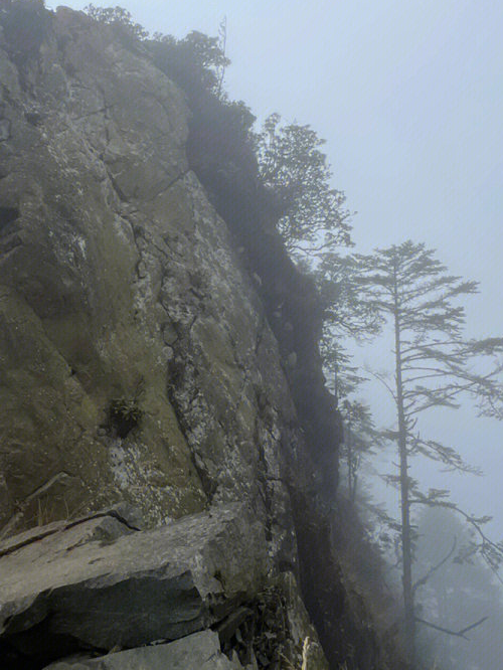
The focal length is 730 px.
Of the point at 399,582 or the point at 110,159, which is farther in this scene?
the point at 399,582

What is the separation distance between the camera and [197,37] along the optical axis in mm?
18164

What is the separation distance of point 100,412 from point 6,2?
326 inches

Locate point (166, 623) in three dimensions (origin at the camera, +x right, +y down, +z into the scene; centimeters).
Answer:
(-56, 182, 498)

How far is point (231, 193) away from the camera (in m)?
16.2

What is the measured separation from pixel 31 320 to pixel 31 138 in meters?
3.30

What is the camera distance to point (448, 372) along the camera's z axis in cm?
2218

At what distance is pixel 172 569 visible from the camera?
502cm

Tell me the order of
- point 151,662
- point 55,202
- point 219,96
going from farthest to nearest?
point 219,96 → point 55,202 → point 151,662

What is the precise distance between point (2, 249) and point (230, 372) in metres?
4.29

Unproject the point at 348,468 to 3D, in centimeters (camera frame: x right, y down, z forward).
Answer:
(298, 403, 2399)

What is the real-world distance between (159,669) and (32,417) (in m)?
4.35

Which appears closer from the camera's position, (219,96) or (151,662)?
(151,662)

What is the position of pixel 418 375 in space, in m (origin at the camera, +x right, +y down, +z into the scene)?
(4.93, 1.09, 22.51)

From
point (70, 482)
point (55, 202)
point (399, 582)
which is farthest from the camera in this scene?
point (399, 582)

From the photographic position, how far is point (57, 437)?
8678mm

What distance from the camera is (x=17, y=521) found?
7626 mm

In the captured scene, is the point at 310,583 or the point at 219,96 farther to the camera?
the point at 219,96

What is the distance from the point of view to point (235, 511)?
6.11 m

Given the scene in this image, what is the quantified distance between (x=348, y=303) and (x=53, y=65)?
12681 millimetres

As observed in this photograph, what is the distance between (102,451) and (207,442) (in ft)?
6.71

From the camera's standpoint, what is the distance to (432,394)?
22433mm

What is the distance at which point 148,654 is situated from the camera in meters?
4.88
